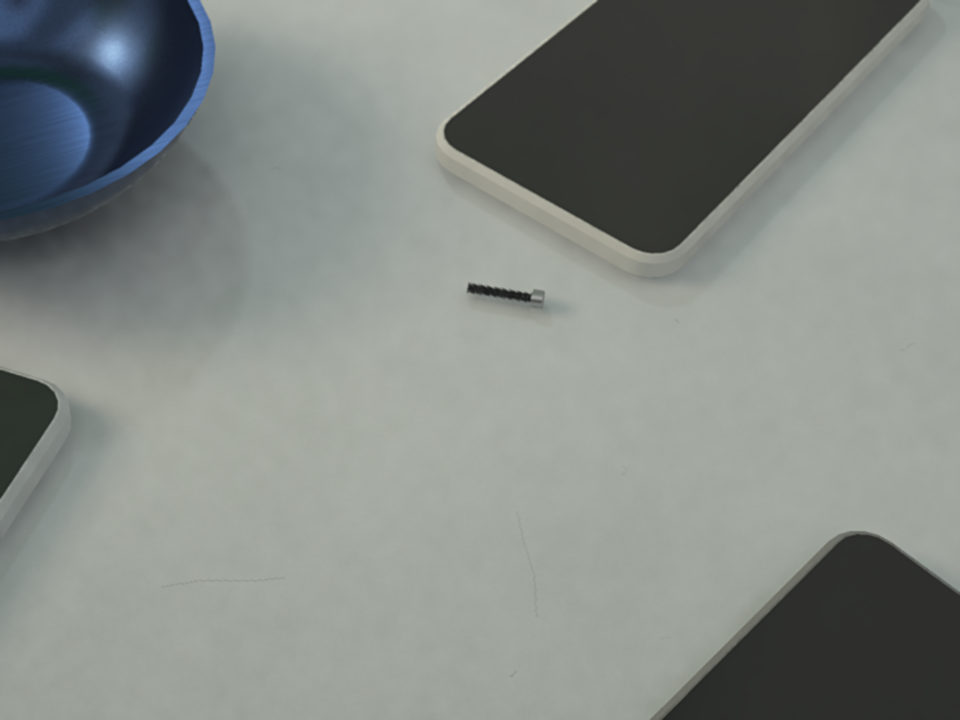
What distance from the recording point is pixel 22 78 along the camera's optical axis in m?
0.42

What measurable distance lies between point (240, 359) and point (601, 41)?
0.15 meters

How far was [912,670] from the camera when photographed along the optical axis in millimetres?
311

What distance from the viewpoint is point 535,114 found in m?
0.42

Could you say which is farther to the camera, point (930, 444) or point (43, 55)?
point (43, 55)

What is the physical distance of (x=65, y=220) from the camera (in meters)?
0.36

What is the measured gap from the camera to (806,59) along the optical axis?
0.44m

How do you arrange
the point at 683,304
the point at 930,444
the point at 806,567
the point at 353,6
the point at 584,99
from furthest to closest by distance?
the point at 353,6, the point at 584,99, the point at 683,304, the point at 930,444, the point at 806,567

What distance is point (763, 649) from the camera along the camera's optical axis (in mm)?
312

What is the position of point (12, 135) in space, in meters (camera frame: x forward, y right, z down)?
(0.404, -0.123, -0.059)

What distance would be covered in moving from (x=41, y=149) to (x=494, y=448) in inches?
5.85

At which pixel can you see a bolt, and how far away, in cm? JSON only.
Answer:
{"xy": [510, 294], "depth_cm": 37.9}

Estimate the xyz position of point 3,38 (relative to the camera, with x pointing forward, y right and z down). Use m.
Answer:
(0.424, -0.132, -0.089)

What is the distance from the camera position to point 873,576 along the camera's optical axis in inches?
12.79

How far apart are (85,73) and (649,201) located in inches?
6.23

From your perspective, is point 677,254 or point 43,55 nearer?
point 677,254

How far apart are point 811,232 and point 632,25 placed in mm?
87

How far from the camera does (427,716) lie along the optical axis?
1.006 ft
